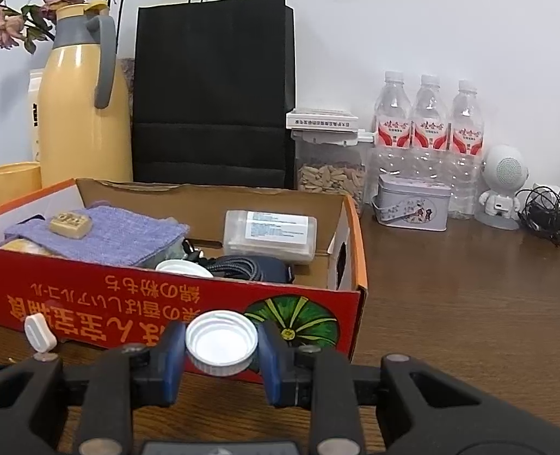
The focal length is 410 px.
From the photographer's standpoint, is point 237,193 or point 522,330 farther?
point 237,193

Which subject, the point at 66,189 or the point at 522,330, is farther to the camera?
the point at 66,189

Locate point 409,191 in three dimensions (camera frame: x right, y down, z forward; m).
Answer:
(0.185, -0.050, 0.555)

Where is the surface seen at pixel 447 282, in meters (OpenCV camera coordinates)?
(0.177, 0.056, 0.397)

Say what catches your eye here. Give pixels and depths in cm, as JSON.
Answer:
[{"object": "white bottle cap", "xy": [221, 342], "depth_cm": 12.5}]

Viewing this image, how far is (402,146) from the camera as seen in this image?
61.8 centimetres

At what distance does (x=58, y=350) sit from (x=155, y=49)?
0.512m

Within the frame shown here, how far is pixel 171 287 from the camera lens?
8.53 inches

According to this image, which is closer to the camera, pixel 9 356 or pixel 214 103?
pixel 9 356

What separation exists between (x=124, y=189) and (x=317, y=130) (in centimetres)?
26.4

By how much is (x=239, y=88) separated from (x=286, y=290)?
1.450ft

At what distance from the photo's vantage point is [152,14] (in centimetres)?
57.2

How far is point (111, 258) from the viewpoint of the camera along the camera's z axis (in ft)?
0.889

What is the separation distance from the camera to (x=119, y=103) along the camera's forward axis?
511mm

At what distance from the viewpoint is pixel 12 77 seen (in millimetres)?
742

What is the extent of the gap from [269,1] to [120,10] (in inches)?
12.22

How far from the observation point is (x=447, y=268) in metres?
0.433

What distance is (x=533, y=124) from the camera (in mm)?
612
